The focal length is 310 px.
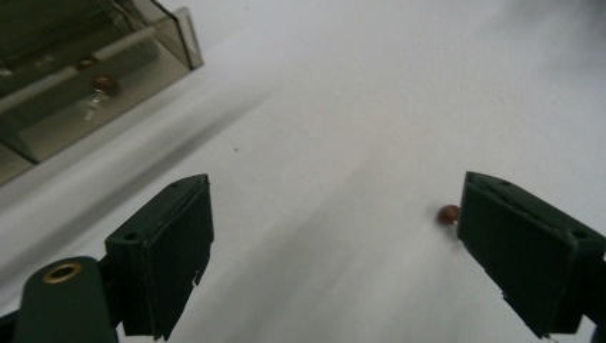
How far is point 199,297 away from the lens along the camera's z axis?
0.129m

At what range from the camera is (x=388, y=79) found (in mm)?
194

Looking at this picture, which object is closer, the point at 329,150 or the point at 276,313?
the point at 276,313

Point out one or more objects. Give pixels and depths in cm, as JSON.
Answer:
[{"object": "small brown bead", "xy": [449, 213], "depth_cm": 14.4}]

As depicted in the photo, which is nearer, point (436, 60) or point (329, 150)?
point (329, 150)

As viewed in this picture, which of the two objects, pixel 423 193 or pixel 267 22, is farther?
pixel 267 22

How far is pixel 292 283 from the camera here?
5.23 inches

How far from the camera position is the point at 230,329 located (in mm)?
124

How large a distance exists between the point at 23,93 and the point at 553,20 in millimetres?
317

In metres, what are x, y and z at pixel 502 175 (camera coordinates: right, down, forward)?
(0.105, 0.002, 0.163)

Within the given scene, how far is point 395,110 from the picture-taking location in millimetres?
182

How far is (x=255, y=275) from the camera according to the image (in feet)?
0.440

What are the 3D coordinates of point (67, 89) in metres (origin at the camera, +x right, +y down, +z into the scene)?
(-0.082, -0.029, 0.107)

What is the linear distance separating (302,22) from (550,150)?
0.174 m

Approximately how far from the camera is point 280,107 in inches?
7.07

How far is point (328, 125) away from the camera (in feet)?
0.573

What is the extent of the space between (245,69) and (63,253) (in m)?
0.135

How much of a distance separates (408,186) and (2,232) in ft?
0.628
